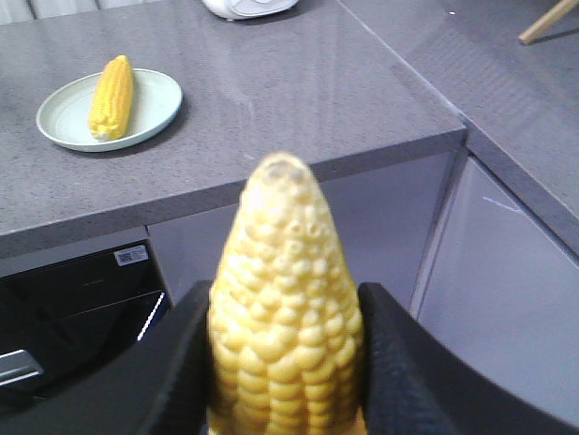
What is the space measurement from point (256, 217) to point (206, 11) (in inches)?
38.00

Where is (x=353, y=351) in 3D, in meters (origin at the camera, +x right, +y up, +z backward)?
(0.014, -0.028, -0.099)

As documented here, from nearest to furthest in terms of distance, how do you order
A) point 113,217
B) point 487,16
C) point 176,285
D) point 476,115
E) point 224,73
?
point 113,217
point 476,115
point 176,285
point 224,73
point 487,16

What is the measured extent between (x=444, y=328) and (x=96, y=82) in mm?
767

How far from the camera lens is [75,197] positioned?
56.7cm

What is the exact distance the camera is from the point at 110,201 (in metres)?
0.561

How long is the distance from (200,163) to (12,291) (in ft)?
0.965

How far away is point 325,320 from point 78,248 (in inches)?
22.38

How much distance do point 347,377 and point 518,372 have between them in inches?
28.36

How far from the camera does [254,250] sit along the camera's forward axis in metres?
0.092

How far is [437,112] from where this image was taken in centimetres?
66.4

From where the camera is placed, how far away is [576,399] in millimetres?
599

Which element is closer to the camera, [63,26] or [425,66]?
[425,66]

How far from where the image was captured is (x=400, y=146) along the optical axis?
2.057ft

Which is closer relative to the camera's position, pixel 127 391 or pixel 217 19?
pixel 127 391

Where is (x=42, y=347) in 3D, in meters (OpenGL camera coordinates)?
(-0.373, -0.196, -0.714)

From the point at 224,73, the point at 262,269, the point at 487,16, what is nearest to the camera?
the point at 262,269

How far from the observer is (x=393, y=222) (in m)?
0.770

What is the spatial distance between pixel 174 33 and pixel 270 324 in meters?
0.896

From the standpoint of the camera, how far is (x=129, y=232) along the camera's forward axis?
60.0cm

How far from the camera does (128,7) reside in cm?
97.5

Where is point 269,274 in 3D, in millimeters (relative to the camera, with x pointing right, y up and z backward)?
(-4, -11, -91)
